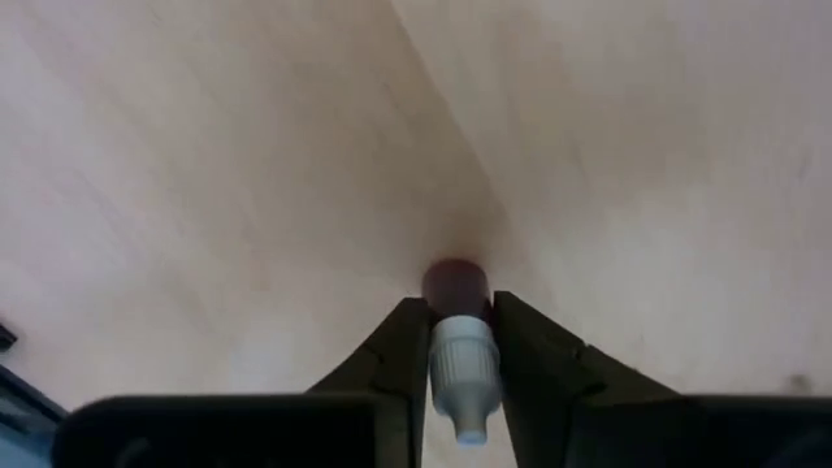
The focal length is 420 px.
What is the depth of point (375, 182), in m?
0.105
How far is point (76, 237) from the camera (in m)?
0.122
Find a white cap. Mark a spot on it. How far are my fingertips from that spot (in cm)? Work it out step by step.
Where the fingertips would meet: pixel (459, 307), depth ≈ 10.9 cm
White cap: pixel (463, 346), depth ≈ 8.2 cm
Ahead = object depth − fingertip depth = 8.2 − 10.9 = -2.7 cm
Right of the fingertips ≈ -0.2 cm
Down from the fingertips ≈ 0.3 cm
Distance = √(ahead² + right² + down²) = √((-2.7)² + (-0.2)² + 0.3²) = 2.7 cm
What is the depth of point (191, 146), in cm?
10.5
